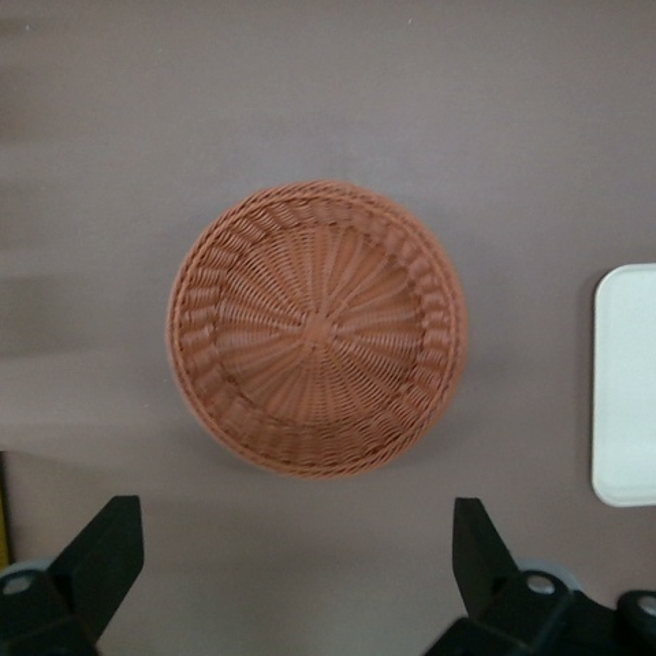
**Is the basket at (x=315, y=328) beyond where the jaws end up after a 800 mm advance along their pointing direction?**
no

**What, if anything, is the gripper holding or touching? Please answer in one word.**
Nothing

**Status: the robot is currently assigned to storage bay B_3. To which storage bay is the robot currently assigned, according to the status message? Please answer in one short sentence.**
The robot is assigned to storage bay B_3.

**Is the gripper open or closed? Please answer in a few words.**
It is open.

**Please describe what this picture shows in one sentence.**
A round, brown woven basket rests on a plain grey surface, with a white object with rounded corners partly visible at the right and black gripper parts at the bottom corners.

